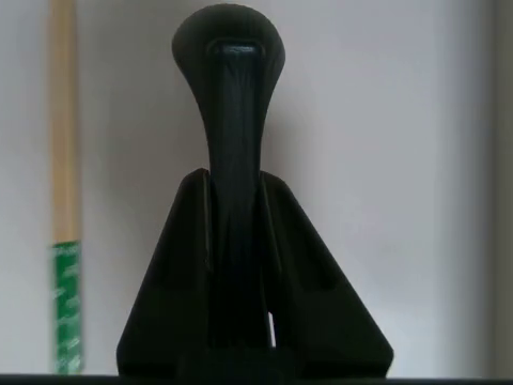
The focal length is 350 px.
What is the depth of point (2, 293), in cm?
18.2
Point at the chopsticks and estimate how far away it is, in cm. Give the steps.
Position in the image: (63, 160)
Edge pixels: (51, 187), (78, 186)
Apparent size = √((78 - 51)² + (187 - 186)²) = 27 px
Actual size ≈ 1.4 cm
Depth = focal length · actual size / apparent size = 350 · 1.4 / 27 = 18.1 cm
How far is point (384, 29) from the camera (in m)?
0.18
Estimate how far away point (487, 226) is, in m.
0.18
